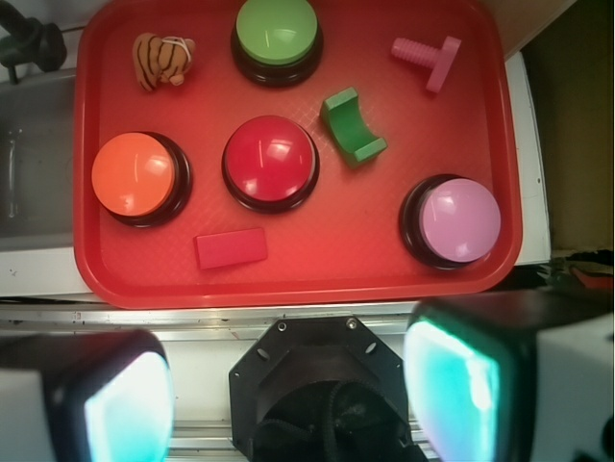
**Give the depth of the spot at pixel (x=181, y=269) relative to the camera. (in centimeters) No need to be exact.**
About 30 centimeters from the camera.

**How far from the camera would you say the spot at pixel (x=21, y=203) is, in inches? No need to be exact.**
Roughly 13 inches.

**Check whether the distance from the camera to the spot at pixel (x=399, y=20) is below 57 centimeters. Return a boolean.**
true

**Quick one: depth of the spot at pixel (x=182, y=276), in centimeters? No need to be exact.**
30 centimeters, roughly.

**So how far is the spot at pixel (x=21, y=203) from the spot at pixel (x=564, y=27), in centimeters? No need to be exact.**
It comes to 57 centimeters.

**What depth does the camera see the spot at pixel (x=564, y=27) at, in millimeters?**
Close to 259 millimeters.

